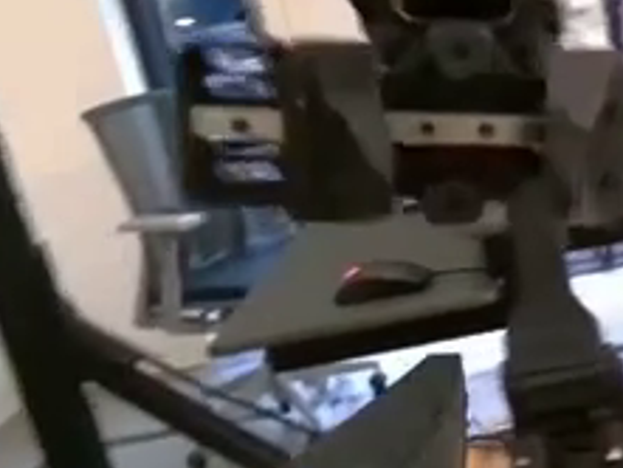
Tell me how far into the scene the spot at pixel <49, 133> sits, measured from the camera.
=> ~358.2cm
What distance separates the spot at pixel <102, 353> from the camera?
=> ~69.8cm
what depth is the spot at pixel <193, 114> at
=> ~31.3cm
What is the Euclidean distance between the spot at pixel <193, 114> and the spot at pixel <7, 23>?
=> ~344.6cm
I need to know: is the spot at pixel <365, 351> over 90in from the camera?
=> No
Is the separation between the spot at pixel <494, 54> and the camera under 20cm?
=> No
